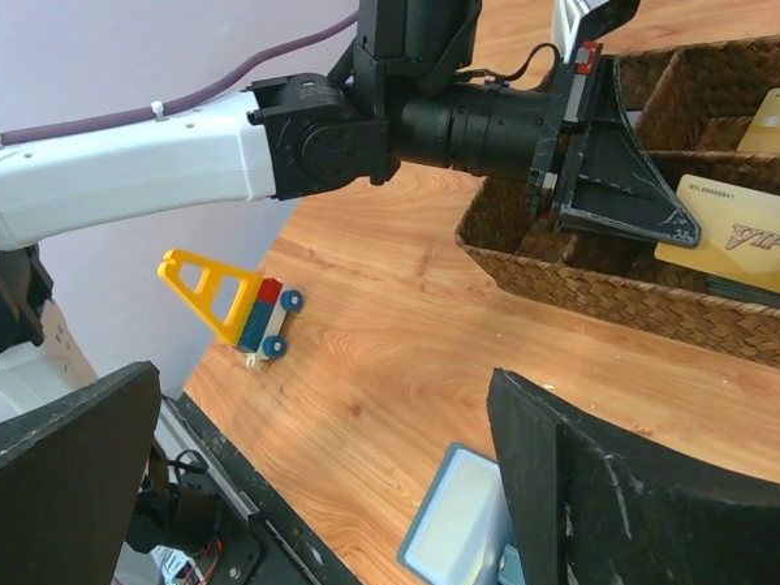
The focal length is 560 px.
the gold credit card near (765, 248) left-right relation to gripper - right
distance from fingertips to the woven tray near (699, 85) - 16.7 inches
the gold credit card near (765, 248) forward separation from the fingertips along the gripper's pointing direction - 5.9 inches
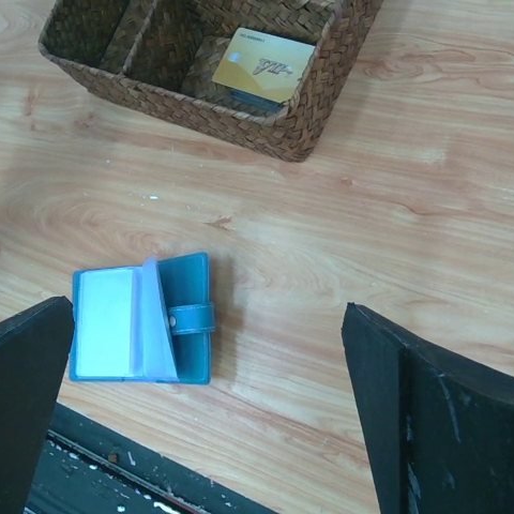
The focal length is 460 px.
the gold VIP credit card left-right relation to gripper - right
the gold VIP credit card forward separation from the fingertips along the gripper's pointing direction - 11.5 inches
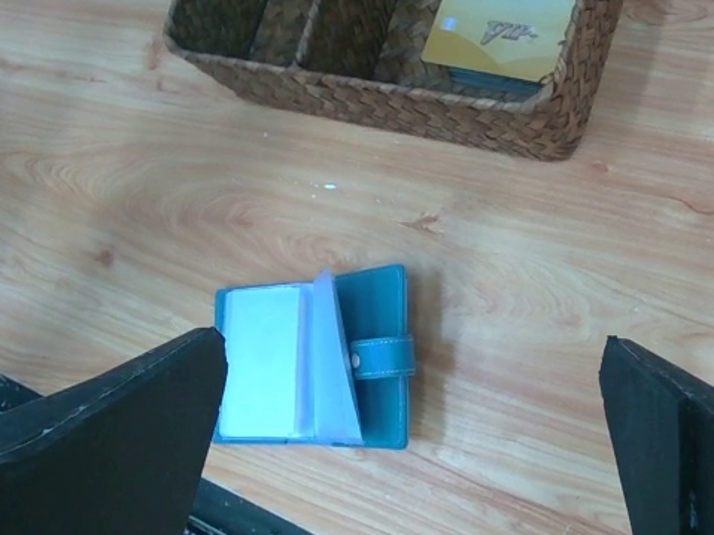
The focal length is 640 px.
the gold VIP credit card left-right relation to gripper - right
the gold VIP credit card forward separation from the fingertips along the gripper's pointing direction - 10.6 inches
